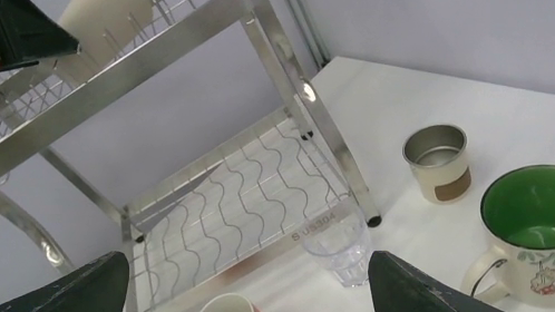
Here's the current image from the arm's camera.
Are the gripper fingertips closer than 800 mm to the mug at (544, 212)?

Yes.

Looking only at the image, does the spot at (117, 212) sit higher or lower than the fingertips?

Higher.

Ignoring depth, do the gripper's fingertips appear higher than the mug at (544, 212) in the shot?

No.

